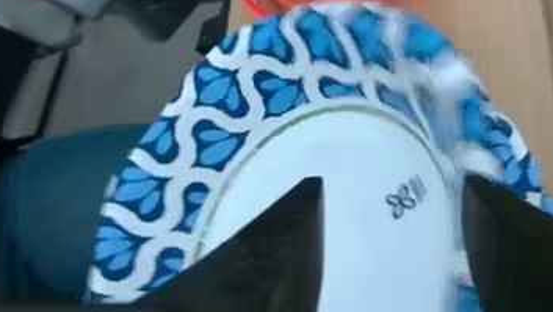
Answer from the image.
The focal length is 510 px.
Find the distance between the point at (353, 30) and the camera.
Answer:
7.8 inches
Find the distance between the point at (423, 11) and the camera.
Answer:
9.8 inches
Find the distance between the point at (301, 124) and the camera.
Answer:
9.1 inches
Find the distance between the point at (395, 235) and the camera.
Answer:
7.5 inches
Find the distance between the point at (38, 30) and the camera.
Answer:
83.4 inches
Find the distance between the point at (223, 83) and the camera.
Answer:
9.3 inches
